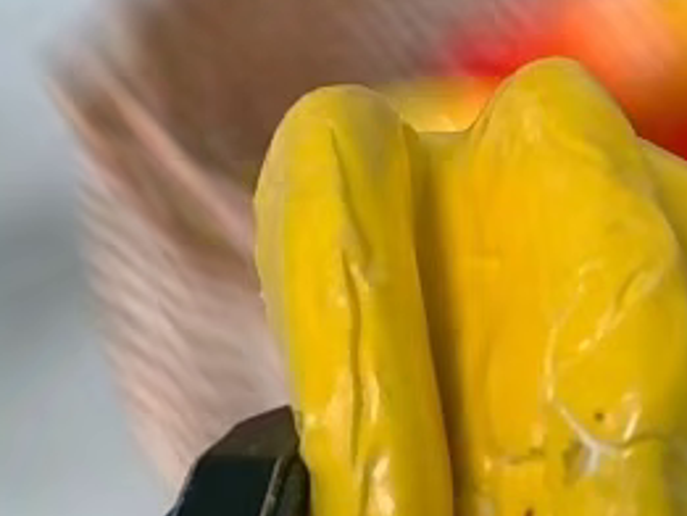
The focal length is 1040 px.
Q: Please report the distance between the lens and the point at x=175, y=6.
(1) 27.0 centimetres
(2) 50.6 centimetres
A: (1) 27.0 centimetres
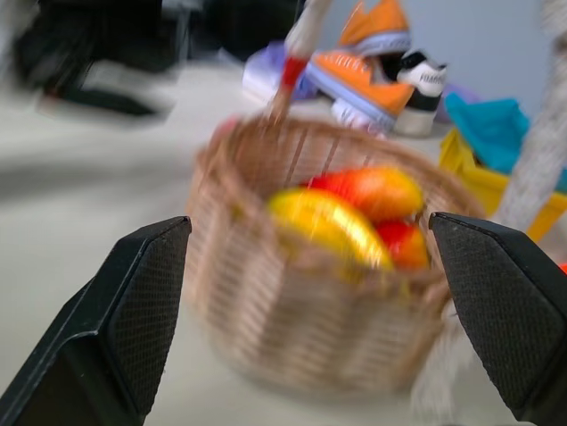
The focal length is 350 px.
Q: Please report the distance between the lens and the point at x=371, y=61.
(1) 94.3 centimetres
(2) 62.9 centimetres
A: (2) 62.9 centimetres
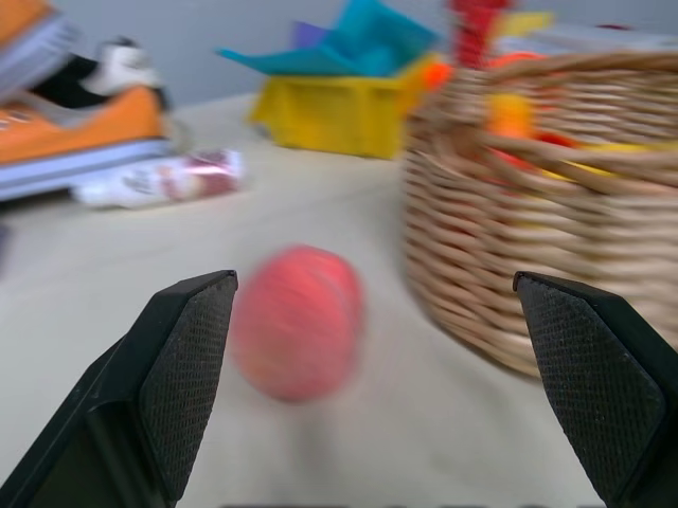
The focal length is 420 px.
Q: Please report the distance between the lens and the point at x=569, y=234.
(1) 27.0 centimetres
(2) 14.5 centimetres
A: (2) 14.5 centimetres
